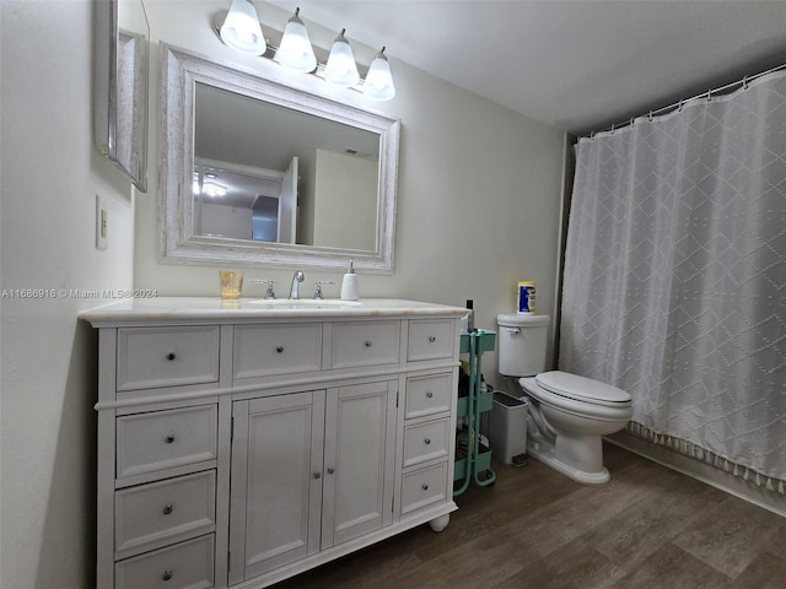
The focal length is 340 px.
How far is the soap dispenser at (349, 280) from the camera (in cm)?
153.8
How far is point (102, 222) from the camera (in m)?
0.889
